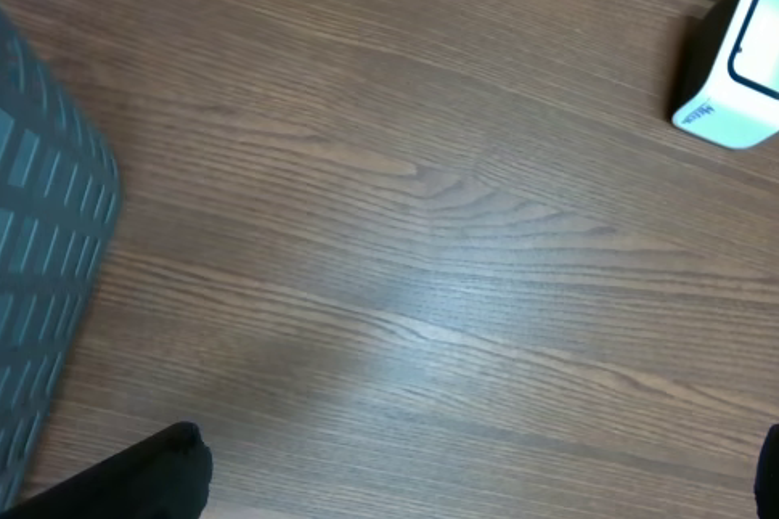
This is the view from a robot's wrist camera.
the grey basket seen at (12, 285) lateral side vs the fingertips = left
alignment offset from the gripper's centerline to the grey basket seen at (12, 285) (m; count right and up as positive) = -0.208, -0.039
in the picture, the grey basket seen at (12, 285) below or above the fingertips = above
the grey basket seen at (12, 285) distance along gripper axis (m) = 0.139
